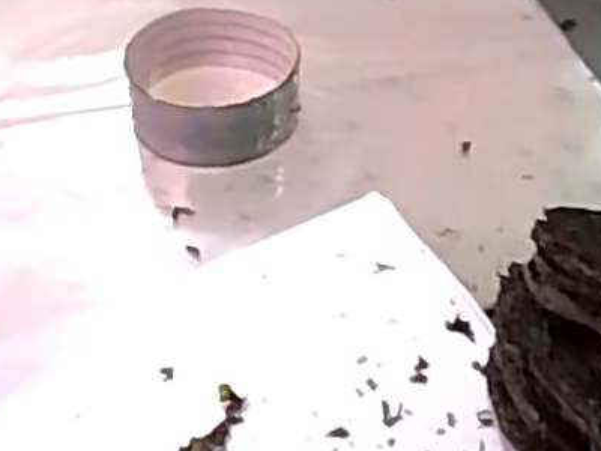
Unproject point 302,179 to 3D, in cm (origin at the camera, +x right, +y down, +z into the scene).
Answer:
(0.2, -4.8, 103.7)

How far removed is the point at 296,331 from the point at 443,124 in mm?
337

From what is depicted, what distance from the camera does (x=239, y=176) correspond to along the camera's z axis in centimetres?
103.5

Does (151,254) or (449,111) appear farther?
(449,111)

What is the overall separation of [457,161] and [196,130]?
0.925 feet

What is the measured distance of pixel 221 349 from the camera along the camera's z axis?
2.832ft

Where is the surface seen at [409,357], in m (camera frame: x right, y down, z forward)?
(0.094, 0.113, 0.864)

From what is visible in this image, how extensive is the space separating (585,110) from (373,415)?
487 mm

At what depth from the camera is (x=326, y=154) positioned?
1.061m

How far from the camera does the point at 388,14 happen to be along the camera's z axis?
1230mm

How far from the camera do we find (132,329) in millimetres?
891

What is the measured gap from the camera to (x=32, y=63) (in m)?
1.194

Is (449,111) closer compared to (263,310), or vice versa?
(263,310)

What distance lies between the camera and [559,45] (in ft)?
3.939

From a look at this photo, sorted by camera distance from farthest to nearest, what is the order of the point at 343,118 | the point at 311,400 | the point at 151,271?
1. the point at 343,118
2. the point at 151,271
3. the point at 311,400

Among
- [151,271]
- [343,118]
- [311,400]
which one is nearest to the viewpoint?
[311,400]

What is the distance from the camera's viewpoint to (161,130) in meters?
1.023

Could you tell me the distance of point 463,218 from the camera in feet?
3.252

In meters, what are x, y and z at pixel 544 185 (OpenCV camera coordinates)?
(0.257, -0.042, 1.035)

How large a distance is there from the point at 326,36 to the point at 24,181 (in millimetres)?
396

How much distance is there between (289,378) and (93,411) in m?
0.163

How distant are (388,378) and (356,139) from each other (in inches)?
12.40

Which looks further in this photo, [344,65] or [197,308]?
[344,65]
